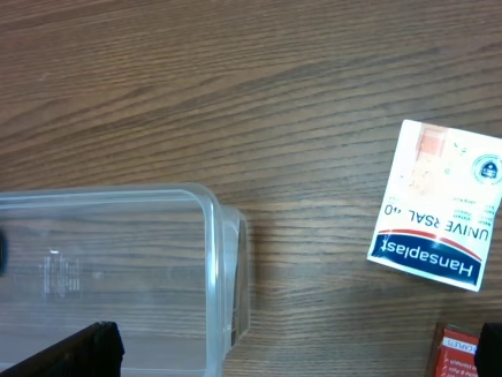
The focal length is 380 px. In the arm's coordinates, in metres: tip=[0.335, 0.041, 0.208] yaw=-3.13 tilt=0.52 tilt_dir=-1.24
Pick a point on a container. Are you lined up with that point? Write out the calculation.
Container: at (127, 255)
Going straight down, the gripper lands at: (341, 264)
Error right in the image ≈ -0.200 m
Error up in the image ≈ 0.003 m
Image right, in the arm's axes = (cos(yaw), sin(yaw)) = (cos(-3.13), sin(-3.13)) = (-1.000, -0.012)
Image up, in the arm's axes = (-sin(yaw), cos(yaw)) = (0.012, -1.000)
Move = error right × image right + error up × image up = -0.200 × (-1.000, -0.012) + 0.003 × (0.012, -1.000) = (0.200, -0.001) m
New position = tip + move = (0.335, 0.041) + (0.200, -0.001) = (0.535, 0.040) m
Distance to move = √(0.200² + (-0.001)²) = 0.200 m
Lined up (within 0.02 m)? 0.200 ≥ 0.02, so no
